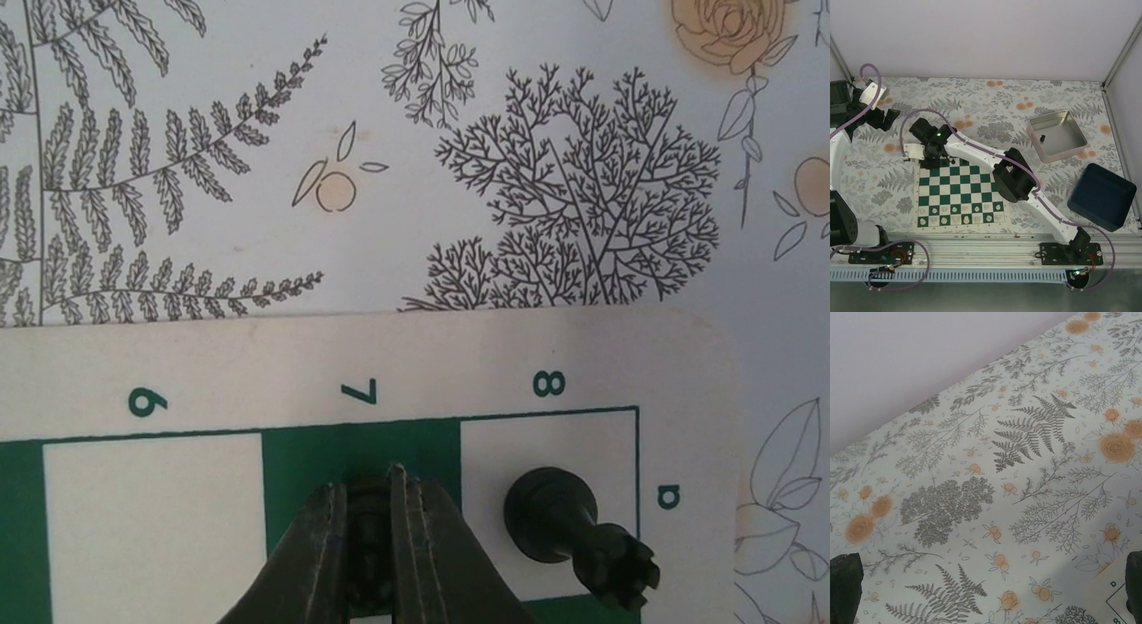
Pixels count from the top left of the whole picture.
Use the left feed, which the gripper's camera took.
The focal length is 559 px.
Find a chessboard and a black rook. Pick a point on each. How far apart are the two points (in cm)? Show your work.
Chessboard: at (205, 364), depth ~ 9.9 cm
Black rook: at (574, 527), depth ~ 9.1 cm
Offset across the image ~ 6.8 cm
Depth offset = 9.9 - 9.1 = 0.8 cm
Distance = sqrt(offset across the image**2 + depth offset**2) = sqrt(6.8**2 + 0.8**2) = 6.8 cm
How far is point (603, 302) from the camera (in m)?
0.111
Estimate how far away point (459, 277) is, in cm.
10.6
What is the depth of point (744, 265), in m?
0.115
